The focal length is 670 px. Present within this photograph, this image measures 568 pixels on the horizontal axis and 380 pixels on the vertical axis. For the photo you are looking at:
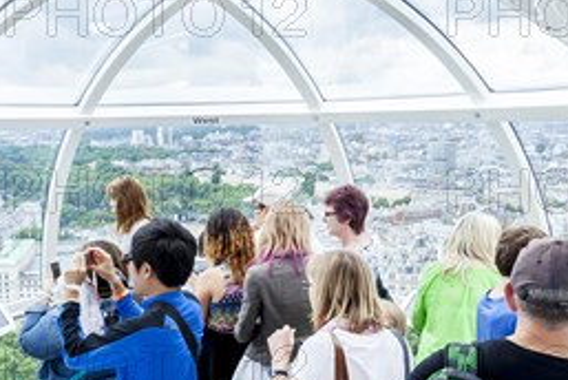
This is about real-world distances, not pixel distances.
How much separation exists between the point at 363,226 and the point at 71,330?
1840mm

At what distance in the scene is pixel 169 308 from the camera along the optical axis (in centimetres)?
266

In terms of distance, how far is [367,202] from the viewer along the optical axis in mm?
3861

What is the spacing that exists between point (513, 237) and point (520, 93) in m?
2.26

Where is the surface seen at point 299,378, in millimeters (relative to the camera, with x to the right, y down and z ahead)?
(53, 697, 2419)

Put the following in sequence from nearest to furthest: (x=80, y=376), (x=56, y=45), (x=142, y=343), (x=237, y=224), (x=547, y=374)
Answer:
(x=547, y=374)
(x=142, y=343)
(x=80, y=376)
(x=237, y=224)
(x=56, y=45)

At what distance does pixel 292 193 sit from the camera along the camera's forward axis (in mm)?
6167

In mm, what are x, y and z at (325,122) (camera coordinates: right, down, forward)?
(336, -553, 5793)

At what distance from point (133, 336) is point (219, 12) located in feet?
11.5

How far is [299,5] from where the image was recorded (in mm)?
5451

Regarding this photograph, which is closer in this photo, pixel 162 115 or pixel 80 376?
pixel 80 376

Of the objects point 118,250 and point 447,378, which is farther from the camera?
point 118,250

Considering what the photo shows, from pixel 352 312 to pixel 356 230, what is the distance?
130 cm

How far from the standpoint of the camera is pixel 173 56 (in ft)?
18.0

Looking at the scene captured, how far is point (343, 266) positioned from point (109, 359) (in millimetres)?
991

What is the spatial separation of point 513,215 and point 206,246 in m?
3.12

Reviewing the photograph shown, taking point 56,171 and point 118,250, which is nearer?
point 118,250

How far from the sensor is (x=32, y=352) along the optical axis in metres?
2.87

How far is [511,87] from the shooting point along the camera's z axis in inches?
202

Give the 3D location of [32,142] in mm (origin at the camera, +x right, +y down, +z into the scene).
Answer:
(-2023, -376, 5240)

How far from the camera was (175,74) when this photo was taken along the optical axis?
18.3 ft

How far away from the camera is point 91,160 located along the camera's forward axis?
552 centimetres

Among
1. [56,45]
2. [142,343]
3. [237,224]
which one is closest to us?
[142,343]
